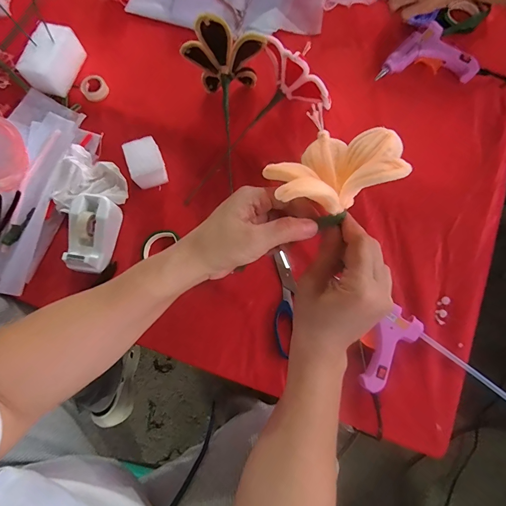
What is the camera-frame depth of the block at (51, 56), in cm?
49.4
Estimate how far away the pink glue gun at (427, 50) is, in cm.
49.3
